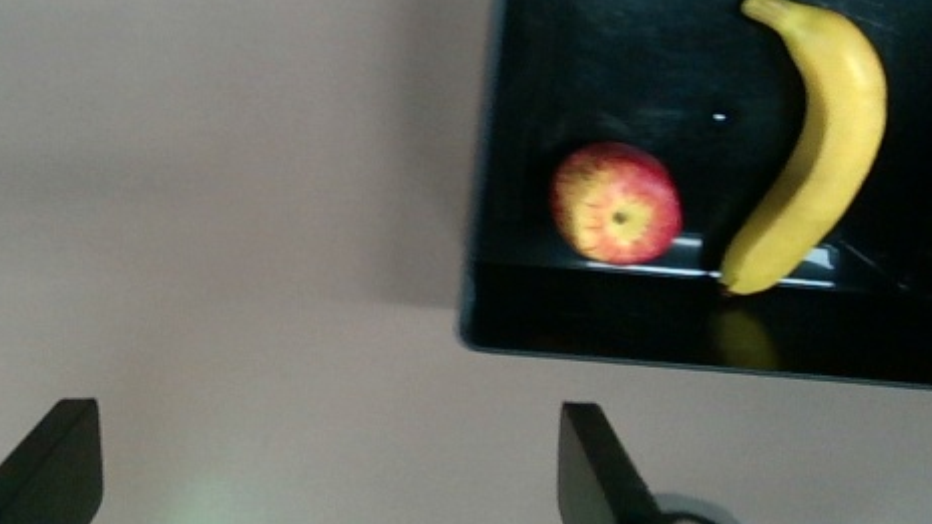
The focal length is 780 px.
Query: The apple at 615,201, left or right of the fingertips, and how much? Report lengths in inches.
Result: right by 5.7 inches
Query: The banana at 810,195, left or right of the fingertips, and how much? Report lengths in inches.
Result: right by 10.6 inches
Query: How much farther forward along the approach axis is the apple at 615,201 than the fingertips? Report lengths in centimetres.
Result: approximately 27.9 centimetres
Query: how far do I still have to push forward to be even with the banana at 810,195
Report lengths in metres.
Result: approximately 0.300 metres
